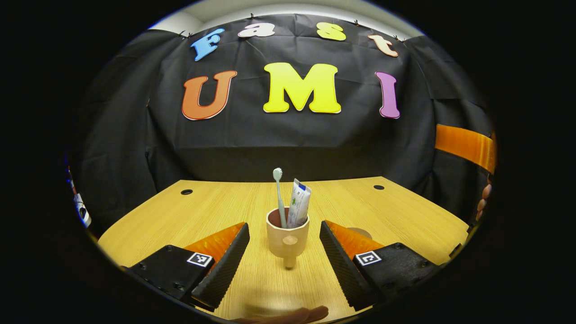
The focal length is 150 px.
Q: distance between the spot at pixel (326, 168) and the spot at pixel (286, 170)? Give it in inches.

7.1

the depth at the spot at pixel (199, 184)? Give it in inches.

21.9

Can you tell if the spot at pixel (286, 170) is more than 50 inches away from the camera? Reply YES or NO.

NO

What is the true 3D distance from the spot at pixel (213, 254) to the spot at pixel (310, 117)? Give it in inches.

24.0

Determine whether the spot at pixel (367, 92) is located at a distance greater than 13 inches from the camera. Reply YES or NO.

YES

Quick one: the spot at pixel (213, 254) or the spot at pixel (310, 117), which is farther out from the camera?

spot at pixel (310, 117)

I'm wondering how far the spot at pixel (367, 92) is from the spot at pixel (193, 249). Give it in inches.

32.5

